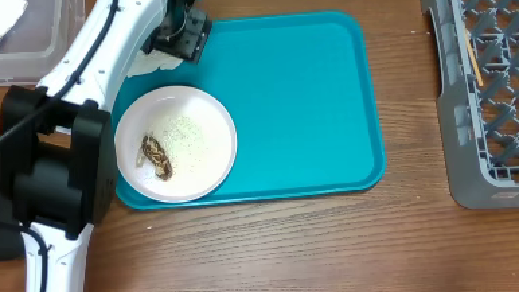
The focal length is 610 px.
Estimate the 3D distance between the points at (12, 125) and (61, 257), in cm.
14.6
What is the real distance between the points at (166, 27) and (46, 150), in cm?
25.9
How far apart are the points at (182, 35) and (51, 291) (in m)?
0.367
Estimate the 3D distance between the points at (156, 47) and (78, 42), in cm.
26.7
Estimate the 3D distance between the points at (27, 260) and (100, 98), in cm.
19.2
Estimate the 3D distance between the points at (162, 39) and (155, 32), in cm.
2.3
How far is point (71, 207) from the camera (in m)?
0.549
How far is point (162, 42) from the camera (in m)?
0.812
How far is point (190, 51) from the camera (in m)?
0.810
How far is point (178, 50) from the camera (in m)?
0.810
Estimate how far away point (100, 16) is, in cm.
58.2
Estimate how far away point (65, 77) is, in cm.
53.9
